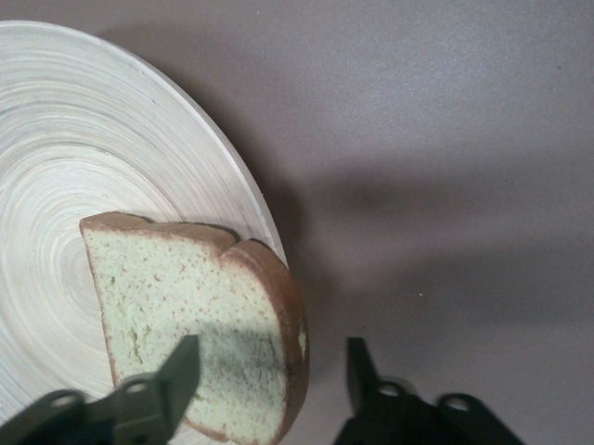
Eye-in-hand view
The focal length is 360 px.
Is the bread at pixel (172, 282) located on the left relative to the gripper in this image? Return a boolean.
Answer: true
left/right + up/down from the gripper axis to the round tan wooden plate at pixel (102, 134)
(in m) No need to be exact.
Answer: left 0.10m, up 0.10m
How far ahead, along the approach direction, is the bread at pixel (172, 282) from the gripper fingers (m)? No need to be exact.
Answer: 0.02m
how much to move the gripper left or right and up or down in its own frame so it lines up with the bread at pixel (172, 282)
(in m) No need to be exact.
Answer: left 0.05m, up 0.03m
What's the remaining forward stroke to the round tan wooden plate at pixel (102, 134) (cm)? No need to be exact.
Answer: 5cm
